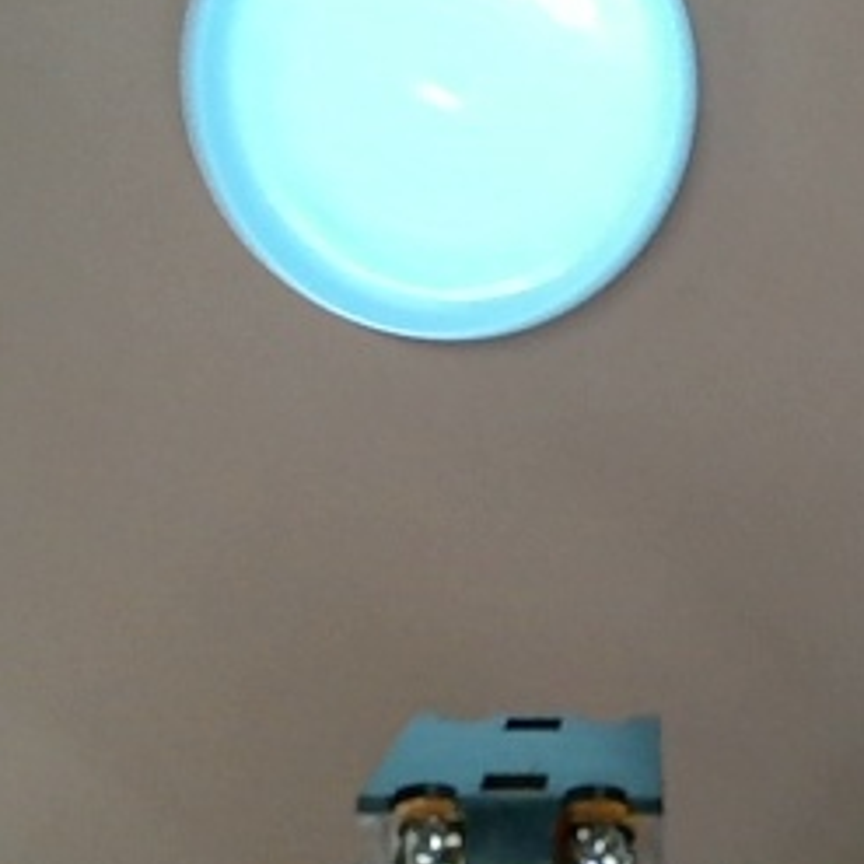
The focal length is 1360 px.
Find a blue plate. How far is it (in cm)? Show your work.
Location: (438, 33)
Endpoints: (183, 78), (694, 78)
Apparent span = 694 − 183 = 511 px
Actual span ≈ 19.0 cm
Distance from the camera = focal length × actual span ÷ apparent span = 1360 × 19.0 ÷ 511 = 50.6 cm
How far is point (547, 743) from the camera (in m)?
0.143
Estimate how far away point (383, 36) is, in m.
0.510
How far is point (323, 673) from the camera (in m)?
0.572
